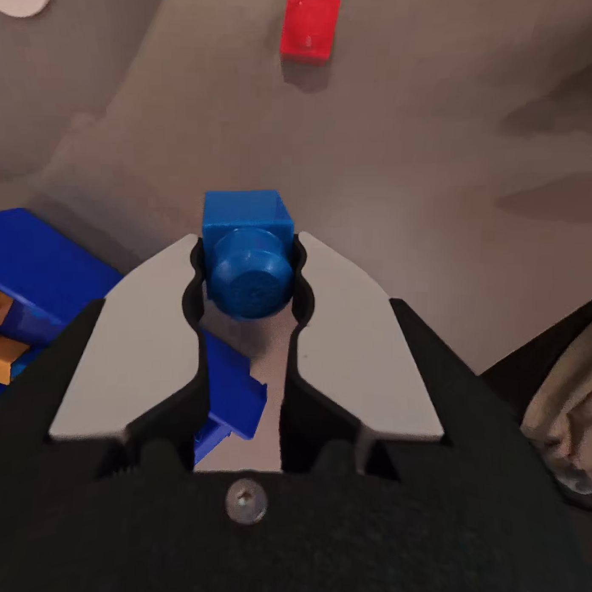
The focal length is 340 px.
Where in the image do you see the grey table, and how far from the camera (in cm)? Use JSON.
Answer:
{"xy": [395, 142], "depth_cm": 26.3}

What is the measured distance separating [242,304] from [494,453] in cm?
6.8

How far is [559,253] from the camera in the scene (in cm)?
31.0

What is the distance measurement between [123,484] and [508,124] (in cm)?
31.4

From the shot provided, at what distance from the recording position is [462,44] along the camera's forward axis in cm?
23.4

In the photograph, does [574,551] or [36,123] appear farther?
[36,123]

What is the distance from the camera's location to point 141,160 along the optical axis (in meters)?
0.260

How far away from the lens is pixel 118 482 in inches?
2.00

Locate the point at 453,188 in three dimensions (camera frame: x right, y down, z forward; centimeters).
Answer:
(12.0, -8.7, 28.1)

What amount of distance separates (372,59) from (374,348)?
23.8 centimetres

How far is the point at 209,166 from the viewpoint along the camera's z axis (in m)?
0.265

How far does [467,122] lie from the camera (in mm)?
258

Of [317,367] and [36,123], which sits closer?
[317,367]

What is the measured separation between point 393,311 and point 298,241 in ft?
0.138

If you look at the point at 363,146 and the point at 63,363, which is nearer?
the point at 63,363

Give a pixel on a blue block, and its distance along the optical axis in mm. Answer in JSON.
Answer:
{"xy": [247, 252], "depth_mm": 98}

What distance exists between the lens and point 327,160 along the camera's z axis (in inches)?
10.51

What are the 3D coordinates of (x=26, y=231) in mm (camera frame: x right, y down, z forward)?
(-227, -55, 255)

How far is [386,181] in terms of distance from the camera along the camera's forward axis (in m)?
0.277
